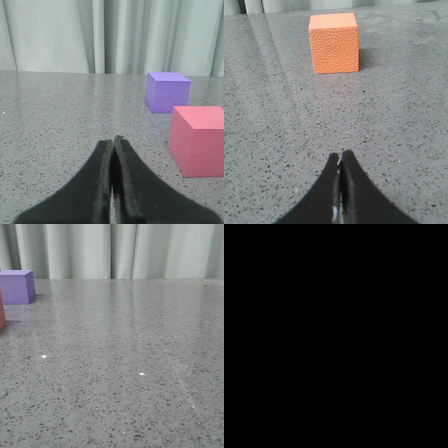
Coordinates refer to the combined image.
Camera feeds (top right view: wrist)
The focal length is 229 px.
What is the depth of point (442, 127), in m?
0.209
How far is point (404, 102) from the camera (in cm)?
24.3
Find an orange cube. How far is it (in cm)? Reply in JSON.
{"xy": [333, 43], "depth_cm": 28.2}
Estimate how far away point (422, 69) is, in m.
0.302
